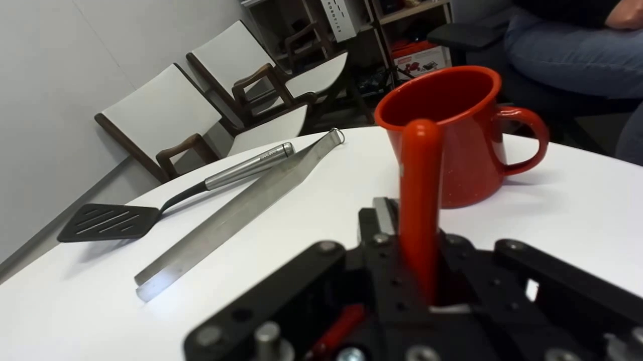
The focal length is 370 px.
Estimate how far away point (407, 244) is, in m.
0.120
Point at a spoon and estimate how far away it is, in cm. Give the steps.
Position in the image: (421, 181)
Endpoints: (399, 210), (438, 212)
Apparent size = sqrt((438 - 399)^2 + (212 - 210)^2) = 39 px
Real size ≈ 1.2 cm
Depth = focal length * real size / apparent size = 370 * 1.2 / 39 = 11.4 cm
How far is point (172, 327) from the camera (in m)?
0.315
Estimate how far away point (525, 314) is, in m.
0.087
